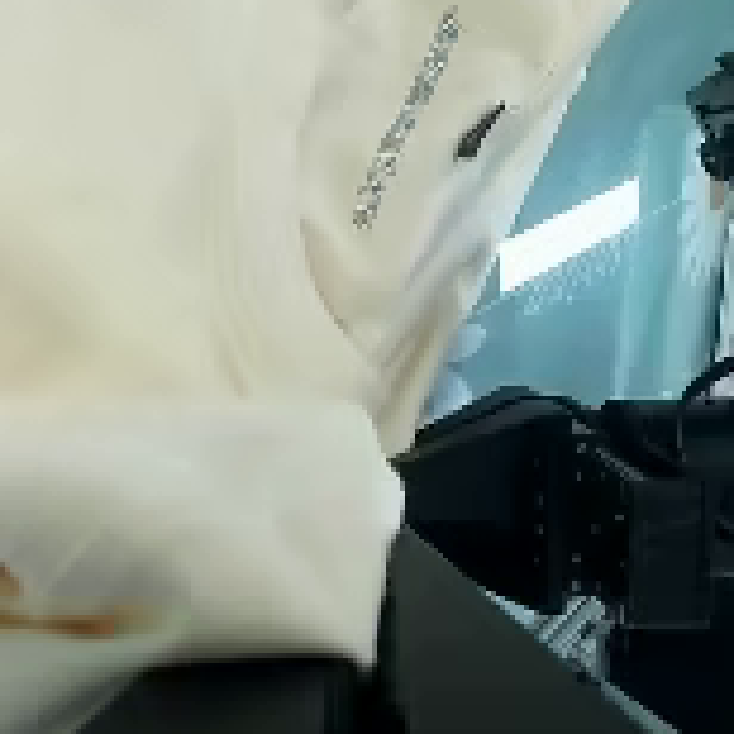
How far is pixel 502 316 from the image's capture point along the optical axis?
17.06 inches

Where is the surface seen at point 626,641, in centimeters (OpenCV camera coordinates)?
(13.5, 14.3, 59.3)

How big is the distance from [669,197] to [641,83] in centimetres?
7.4

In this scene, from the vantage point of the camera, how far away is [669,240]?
54.9 cm

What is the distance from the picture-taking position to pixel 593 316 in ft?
1.641

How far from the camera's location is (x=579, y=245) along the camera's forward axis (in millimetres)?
469

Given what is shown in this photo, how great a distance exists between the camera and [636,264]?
0.523 m

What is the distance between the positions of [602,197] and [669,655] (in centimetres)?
24.4

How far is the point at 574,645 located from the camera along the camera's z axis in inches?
22.10

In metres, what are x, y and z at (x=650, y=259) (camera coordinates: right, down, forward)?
(0.133, -0.050, 0.535)

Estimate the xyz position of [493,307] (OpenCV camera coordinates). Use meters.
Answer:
(0.047, -0.022, 0.426)

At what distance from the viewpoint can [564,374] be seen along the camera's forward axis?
1.614 feet

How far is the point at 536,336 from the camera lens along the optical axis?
18.12 inches

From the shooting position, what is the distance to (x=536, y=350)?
464 mm
